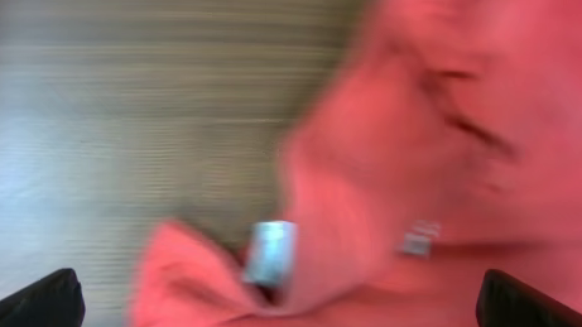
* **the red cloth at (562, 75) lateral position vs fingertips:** Right by 6.6 in
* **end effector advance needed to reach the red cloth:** 6.5 in
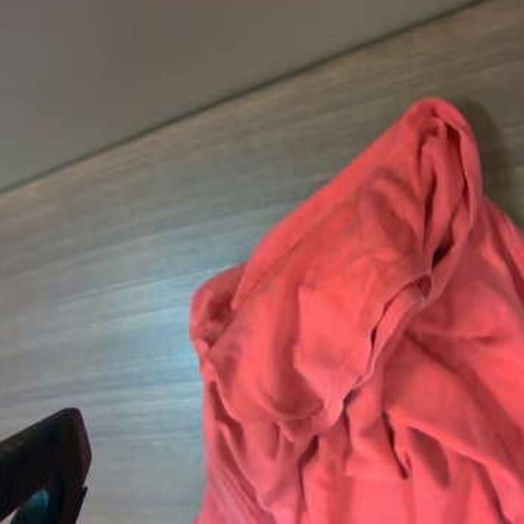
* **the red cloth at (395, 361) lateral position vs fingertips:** Right by 1.7 in
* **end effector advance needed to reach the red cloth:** 6.8 in
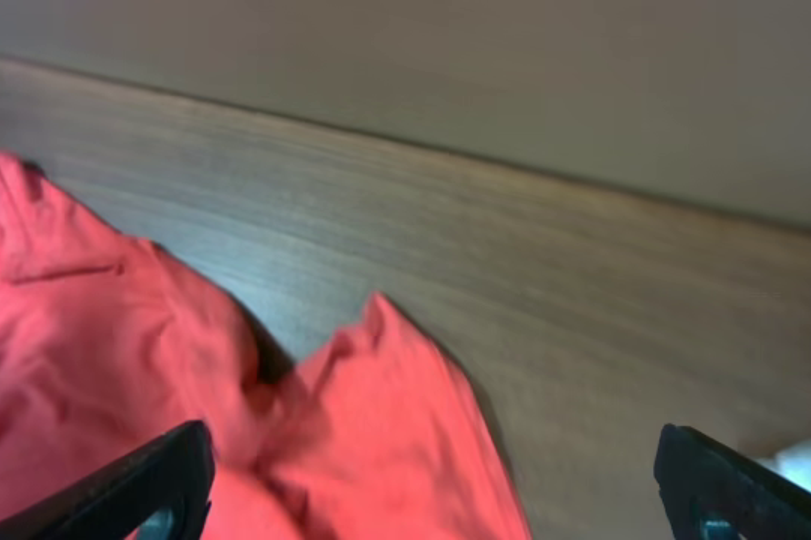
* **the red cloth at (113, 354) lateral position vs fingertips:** Left by 9.8 in
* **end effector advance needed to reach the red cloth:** 8.9 in
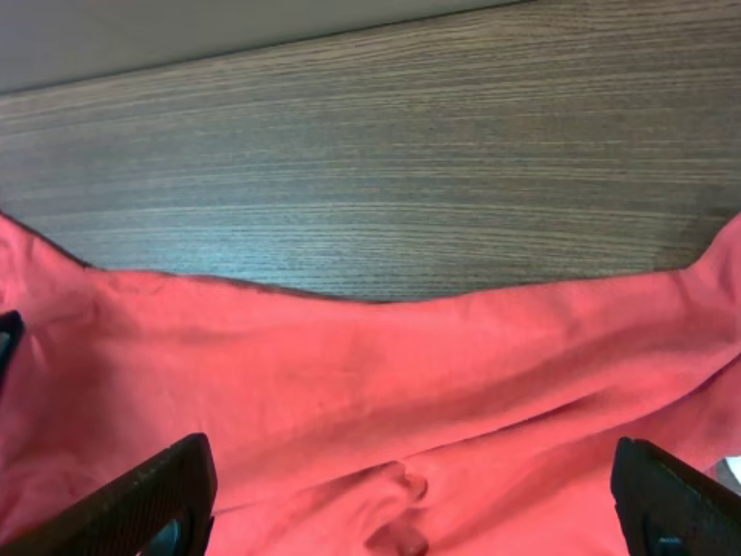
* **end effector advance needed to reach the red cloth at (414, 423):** 5.3 in
